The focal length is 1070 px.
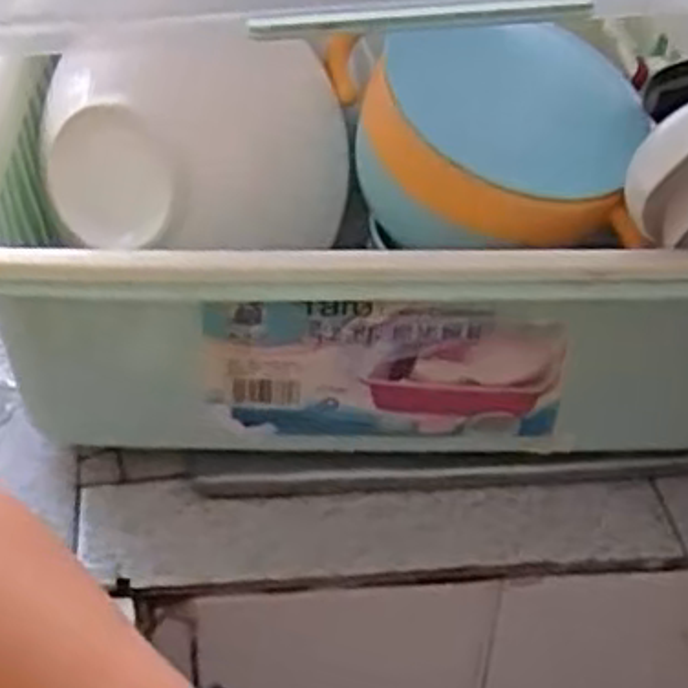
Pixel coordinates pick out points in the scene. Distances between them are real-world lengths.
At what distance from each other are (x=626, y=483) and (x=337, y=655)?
17.5 cm

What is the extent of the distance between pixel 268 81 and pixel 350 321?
15.3 cm

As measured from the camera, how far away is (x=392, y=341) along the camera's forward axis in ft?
1.637

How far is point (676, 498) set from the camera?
594mm

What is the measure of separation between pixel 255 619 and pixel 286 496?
0.061 m

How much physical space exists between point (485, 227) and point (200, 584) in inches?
8.82

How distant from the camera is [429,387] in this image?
524mm

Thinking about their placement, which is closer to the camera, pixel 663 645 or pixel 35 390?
pixel 35 390

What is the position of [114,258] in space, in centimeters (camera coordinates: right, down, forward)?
(-9.8, -3.6, 44.8)

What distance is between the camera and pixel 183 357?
20.21 inches

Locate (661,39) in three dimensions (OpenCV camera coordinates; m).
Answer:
(0.187, -0.182, 0.642)

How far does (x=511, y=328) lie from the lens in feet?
1.623

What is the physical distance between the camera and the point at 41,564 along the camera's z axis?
13.57 inches

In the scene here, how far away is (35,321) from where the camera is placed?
50.6cm

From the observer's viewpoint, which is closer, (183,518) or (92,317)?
(92,317)

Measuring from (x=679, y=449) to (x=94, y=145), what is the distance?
335 millimetres

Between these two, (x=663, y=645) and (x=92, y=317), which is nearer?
(x=92, y=317)

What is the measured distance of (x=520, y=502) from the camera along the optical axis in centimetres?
58.2

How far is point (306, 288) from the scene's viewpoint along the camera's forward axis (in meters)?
0.453

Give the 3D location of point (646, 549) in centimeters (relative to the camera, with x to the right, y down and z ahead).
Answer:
(14.5, 9.7, 56.9)

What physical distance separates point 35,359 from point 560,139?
28.7cm
